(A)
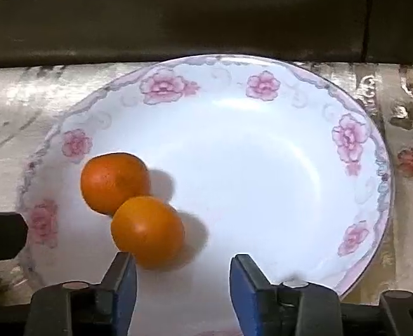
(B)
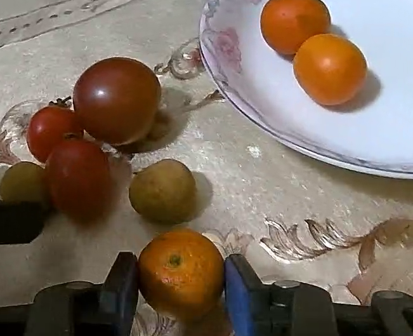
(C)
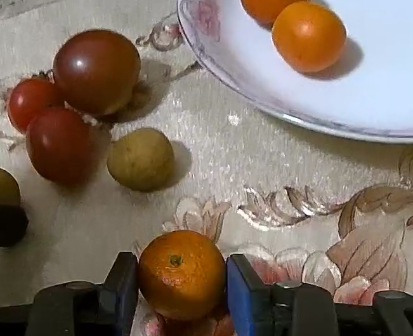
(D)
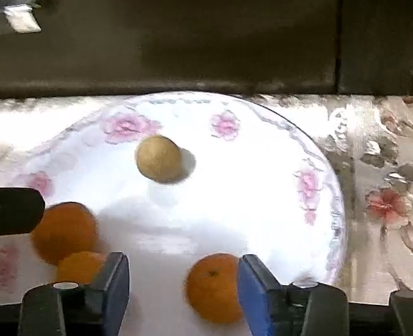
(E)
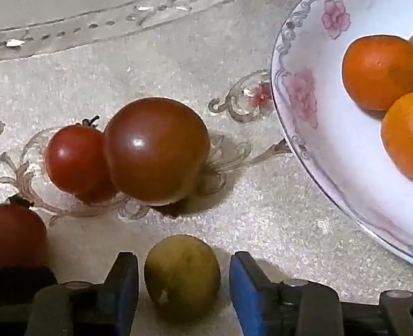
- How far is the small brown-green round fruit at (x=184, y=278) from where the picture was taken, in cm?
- 13.8 cm
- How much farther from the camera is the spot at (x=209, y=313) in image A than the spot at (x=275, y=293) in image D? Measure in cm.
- 9.5 cm
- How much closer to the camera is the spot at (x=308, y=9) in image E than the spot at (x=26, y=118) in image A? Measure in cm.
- 11.3 cm
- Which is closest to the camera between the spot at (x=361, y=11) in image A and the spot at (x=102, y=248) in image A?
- the spot at (x=102, y=248) in image A
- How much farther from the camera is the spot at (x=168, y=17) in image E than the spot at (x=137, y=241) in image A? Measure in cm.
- 6.1 cm
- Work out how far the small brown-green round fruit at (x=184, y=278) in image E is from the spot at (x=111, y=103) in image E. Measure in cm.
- 12.1 cm
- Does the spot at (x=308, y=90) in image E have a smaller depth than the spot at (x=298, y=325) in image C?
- no
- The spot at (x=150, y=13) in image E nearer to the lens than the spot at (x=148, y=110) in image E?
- no
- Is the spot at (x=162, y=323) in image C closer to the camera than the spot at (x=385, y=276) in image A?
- yes
